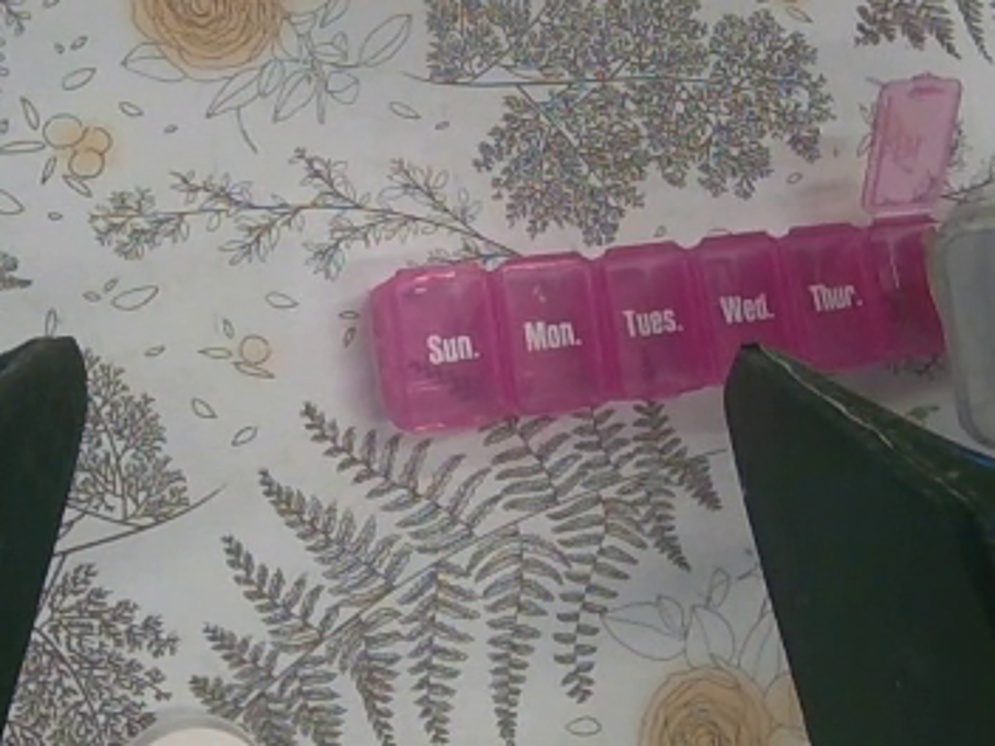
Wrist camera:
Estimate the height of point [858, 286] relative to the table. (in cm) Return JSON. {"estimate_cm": 2.3}
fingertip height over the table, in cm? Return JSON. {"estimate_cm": 13.4}
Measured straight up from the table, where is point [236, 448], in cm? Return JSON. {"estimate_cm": 0.0}
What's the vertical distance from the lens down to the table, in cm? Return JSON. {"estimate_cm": 27.9}
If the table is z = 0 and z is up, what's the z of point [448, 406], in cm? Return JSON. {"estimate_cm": 2.0}
